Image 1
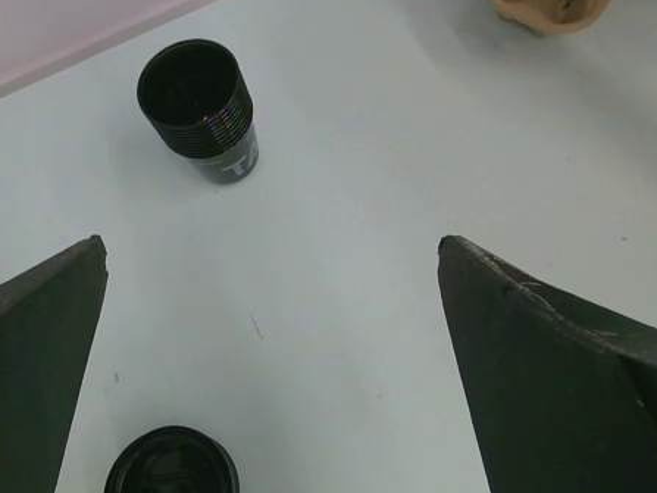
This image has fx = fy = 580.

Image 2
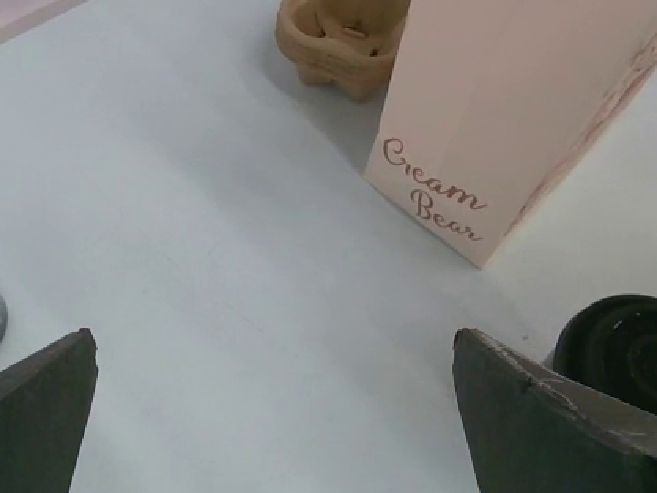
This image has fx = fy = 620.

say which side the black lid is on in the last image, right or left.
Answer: Right.
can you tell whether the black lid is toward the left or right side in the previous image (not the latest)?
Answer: Left.
